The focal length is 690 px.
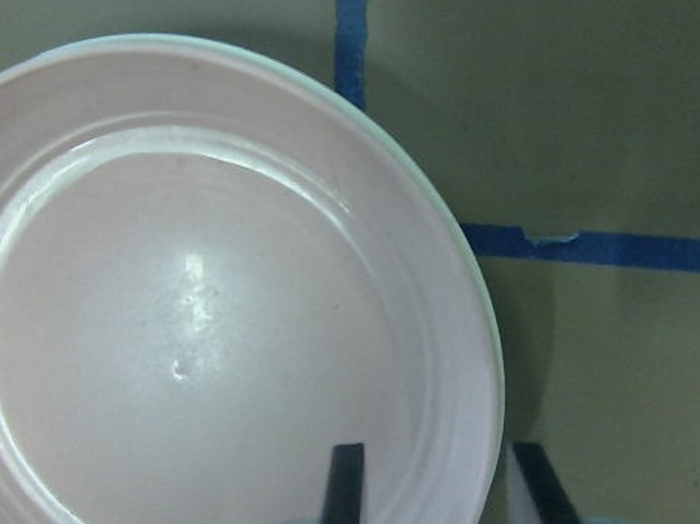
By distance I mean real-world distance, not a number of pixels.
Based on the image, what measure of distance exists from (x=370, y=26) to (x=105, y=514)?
18.9 cm

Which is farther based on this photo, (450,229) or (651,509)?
(651,509)

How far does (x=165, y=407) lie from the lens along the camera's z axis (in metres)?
0.238

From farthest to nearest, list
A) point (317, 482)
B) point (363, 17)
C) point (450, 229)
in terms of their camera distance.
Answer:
point (317, 482), point (363, 17), point (450, 229)

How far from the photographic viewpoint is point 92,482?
250mm

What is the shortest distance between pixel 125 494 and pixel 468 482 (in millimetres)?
123

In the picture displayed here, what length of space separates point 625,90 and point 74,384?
20.0cm

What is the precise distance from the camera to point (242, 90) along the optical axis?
0.190 meters

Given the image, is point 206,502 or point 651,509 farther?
point 206,502

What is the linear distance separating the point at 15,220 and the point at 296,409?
4.27 inches

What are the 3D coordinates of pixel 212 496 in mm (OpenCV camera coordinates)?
(-47, 79, 241)

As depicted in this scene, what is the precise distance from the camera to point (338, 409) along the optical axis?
0.732 ft

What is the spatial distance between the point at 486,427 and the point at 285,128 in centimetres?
10.1

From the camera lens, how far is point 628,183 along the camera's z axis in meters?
0.195

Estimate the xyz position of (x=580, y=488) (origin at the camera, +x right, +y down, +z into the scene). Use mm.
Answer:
(73, 72, 220)

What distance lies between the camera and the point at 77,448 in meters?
0.248

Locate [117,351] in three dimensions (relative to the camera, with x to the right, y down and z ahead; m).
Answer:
(-0.077, 0.030, 0.237)

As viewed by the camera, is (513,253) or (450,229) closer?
(450,229)

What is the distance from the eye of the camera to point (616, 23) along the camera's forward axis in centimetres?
18.5

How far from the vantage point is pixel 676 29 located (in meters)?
0.183

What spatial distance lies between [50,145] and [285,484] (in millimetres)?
131

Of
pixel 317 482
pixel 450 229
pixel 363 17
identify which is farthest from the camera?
pixel 317 482

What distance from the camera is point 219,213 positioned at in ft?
0.708
